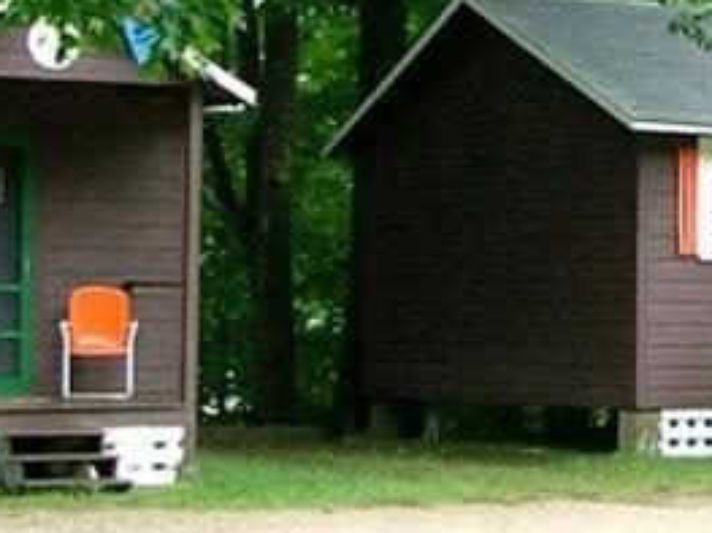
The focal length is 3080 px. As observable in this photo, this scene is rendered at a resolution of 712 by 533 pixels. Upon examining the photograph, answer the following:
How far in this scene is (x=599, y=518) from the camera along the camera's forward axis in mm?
17819

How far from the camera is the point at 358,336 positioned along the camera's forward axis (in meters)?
27.6

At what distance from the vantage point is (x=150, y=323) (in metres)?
21.7

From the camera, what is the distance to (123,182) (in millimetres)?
21581

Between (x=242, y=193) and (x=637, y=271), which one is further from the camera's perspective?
(x=242, y=193)

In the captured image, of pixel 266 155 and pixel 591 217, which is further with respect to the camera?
pixel 266 155

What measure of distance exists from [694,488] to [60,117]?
5006 mm

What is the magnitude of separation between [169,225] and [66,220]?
31.6 inches

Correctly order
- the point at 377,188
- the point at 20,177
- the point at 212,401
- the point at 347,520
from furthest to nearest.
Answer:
the point at 212,401 > the point at 377,188 > the point at 20,177 > the point at 347,520

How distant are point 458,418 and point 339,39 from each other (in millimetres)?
7672

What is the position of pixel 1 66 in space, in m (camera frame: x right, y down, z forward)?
(-2.19, -1.25, 19.50)

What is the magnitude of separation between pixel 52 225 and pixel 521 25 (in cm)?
470

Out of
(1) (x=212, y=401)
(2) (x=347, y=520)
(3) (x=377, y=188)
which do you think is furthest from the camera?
(1) (x=212, y=401)

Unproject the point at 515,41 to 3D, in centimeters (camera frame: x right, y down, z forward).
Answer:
(125, -177, 2424)

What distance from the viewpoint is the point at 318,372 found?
33215 millimetres

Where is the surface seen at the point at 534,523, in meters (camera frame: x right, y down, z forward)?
(1.00, 1.45, 17.36)

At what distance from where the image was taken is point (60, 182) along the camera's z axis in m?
21.4

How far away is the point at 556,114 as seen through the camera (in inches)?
956

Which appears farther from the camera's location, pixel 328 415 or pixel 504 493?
pixel 328 415

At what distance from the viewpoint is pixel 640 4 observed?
25482 millimetres

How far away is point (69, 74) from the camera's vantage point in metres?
19.8

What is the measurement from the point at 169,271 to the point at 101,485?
8.50ft

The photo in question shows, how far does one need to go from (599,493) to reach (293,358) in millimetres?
10737
